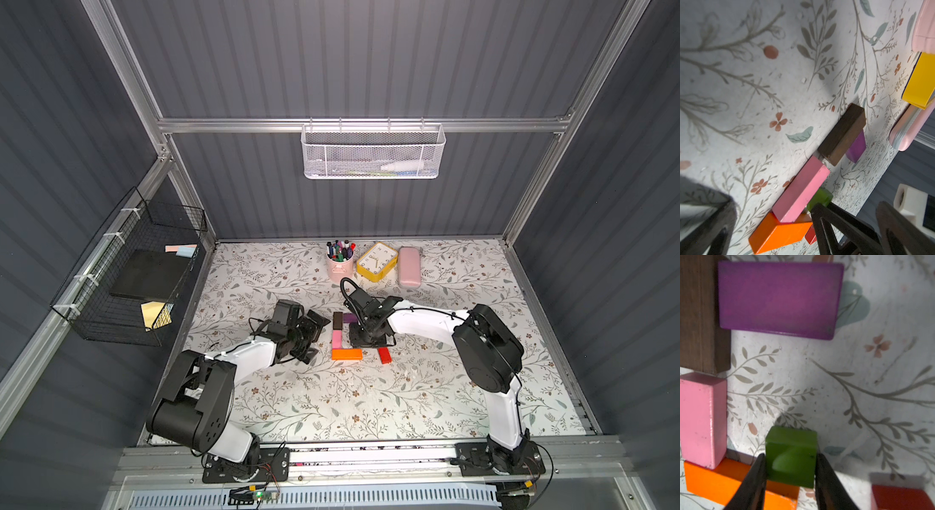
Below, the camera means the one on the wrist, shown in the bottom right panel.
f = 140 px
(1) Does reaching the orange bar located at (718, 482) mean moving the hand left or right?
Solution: Left, as far as I can tell.
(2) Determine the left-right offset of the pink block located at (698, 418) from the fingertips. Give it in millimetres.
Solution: 63 mm left, approximately.
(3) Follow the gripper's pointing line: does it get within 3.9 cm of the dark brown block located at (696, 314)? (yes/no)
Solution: No
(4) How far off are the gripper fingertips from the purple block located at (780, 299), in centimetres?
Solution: 9.0 cm away.
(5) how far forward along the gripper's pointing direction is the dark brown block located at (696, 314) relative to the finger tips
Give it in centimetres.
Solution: Estimated 2.1 cm.
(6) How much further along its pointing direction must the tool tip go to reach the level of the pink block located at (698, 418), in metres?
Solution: 0.011 m forward.
